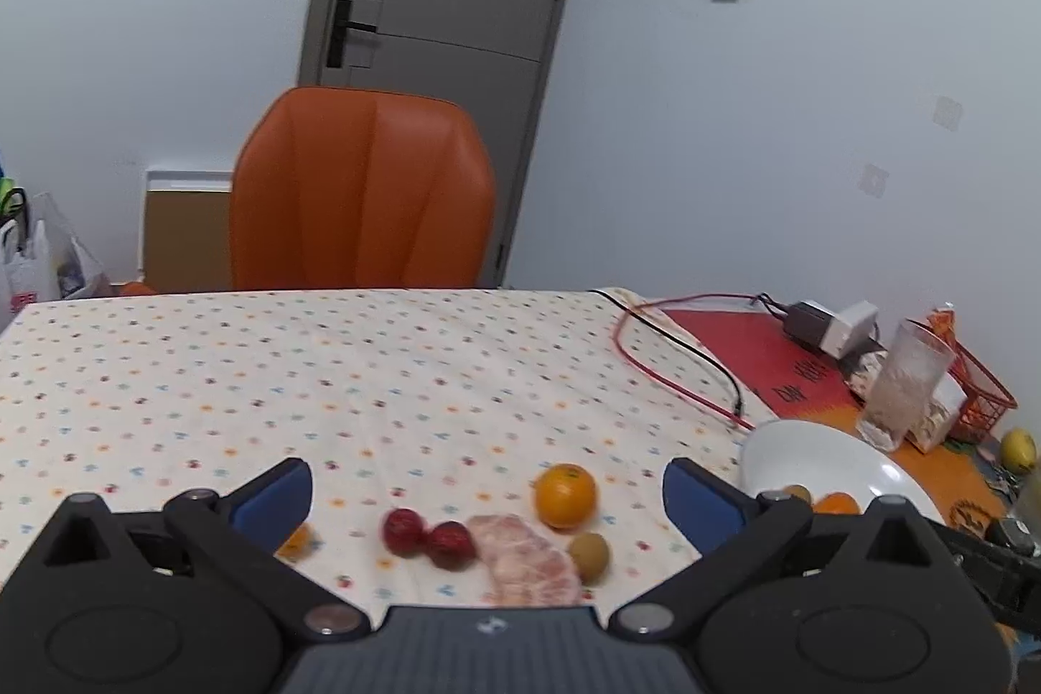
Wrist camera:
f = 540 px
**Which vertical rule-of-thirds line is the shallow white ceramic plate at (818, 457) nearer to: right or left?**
right

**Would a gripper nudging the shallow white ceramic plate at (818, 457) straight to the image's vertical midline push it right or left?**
left

